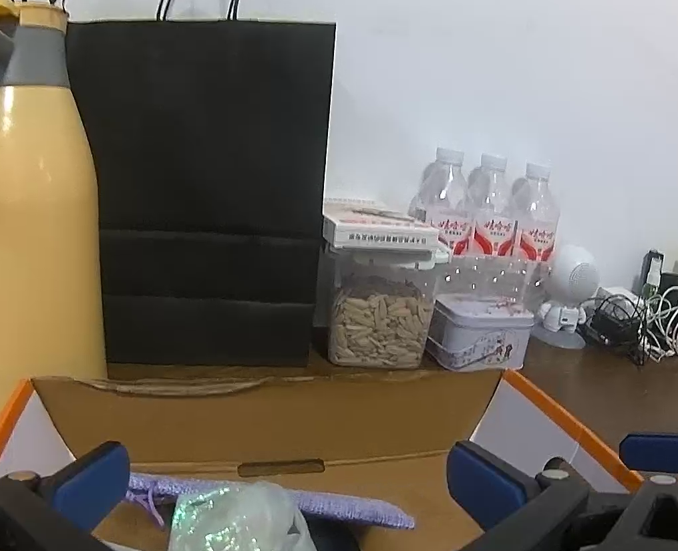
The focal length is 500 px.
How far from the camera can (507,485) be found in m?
0.104

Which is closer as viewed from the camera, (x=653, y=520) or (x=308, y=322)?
(x=653, y=520)

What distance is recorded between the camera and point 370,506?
206mm

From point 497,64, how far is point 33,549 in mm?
647

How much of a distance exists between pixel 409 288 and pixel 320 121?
0.577ft

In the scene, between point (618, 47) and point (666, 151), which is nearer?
point (618, 47)

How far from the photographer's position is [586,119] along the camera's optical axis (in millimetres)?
615

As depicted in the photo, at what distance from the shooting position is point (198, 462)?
11.76 inches

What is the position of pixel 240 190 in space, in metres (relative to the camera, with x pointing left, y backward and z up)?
(0.086, -0.433, 0.076)

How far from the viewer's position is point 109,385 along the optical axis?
0.267m

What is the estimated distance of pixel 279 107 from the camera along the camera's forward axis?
0.420 metres

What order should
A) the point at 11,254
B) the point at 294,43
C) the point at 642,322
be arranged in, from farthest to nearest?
the point at 642,322, the point at 294,43, the point at 11,254

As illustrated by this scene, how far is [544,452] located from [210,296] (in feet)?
1.025

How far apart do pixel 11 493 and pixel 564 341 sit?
659 millimetres

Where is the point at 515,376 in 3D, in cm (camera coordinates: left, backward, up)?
(-12.6, -33.2, -6.9)

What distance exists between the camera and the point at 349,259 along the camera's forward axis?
45.6 centimetres

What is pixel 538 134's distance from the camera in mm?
606
